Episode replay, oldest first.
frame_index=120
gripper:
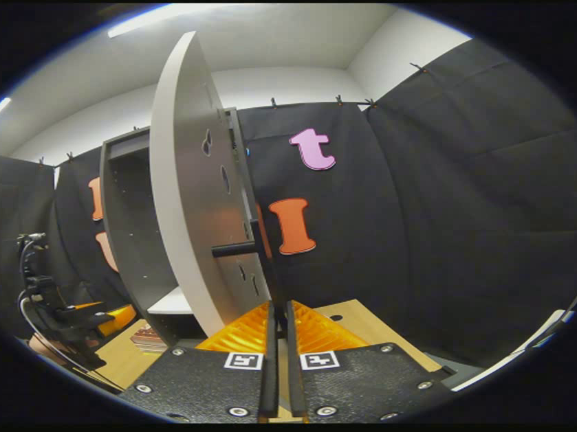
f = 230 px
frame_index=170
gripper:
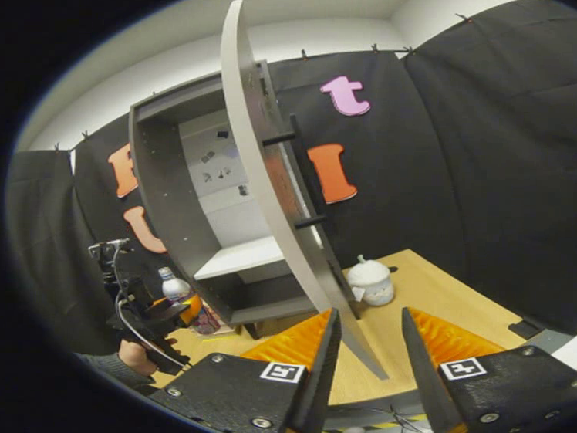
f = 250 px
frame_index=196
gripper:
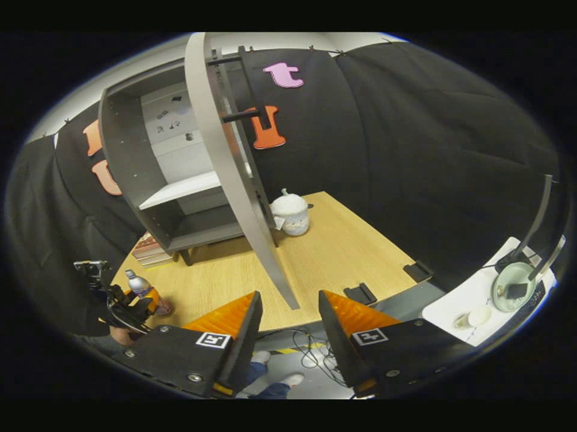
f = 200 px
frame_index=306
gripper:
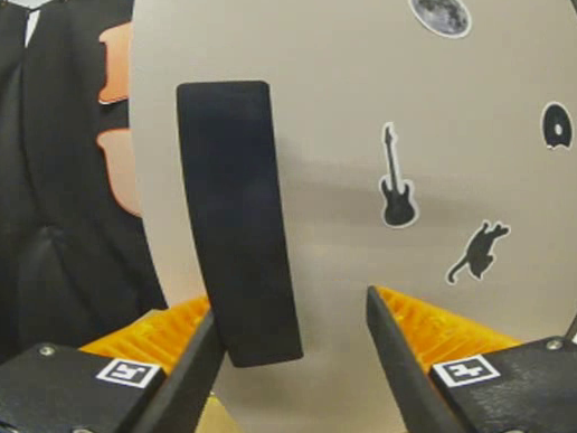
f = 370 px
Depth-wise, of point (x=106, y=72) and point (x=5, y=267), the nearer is point (x=106, y=72).
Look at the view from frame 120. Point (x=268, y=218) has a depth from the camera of 44.2 inches.
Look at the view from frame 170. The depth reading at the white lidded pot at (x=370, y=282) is 31.3 inches.
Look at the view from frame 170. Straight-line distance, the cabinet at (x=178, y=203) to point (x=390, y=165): 38.1 inches.
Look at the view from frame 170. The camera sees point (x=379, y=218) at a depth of 47.2 inches.
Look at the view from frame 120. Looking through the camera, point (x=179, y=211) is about 4.0 inches away.
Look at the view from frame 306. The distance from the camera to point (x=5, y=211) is 31.4 inches.
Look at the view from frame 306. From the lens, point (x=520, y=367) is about 2.8 inches away.
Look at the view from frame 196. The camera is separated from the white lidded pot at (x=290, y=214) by 31.5 inches.
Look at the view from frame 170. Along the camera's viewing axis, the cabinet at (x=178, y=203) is 29.4 inches out.
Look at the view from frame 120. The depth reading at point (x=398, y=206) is 45.4 inches.
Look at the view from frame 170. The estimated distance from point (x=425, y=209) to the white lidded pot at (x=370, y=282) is 25.8 inches.
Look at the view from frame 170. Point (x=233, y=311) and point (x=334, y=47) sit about 63.4 inches from each other.
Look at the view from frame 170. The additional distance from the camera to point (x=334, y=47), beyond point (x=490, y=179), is 11.5 inches.
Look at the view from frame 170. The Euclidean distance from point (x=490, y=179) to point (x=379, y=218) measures 24.5 inches.
